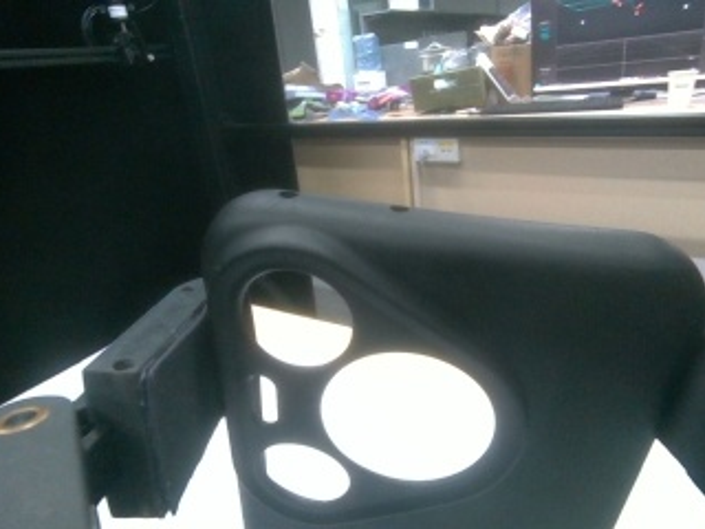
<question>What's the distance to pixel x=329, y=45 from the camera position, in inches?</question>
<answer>About 133.9 inches.</answer>
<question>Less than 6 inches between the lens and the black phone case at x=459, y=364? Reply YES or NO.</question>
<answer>YES</answer>
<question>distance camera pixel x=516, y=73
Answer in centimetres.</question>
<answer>Maybe 175.7 centimetres.</answer>
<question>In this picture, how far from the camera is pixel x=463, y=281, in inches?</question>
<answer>It's 2.9 inches away.</answer>
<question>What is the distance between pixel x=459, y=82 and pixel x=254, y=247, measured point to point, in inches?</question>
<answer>approx 71.4 inches</answer>
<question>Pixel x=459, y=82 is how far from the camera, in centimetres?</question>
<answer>Pixel x=459, y=82 sits about 171.7 centimetres away.</answer>
